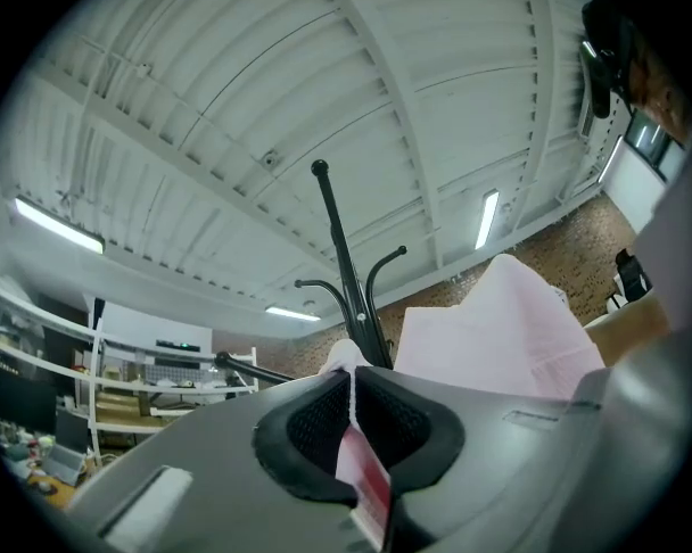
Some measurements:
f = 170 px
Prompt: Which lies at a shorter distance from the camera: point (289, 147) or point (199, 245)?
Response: Point (289, 147) is the nearer one.

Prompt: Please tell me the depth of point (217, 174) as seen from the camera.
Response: Roughly 1.05 m.

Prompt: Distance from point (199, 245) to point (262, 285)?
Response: Close to 1.11 m.

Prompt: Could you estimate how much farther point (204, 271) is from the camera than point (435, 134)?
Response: Just about 0.74 m.

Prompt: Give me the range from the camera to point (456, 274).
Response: About 2.77 m.

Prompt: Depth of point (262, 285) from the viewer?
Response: Depth: 2.49 m.

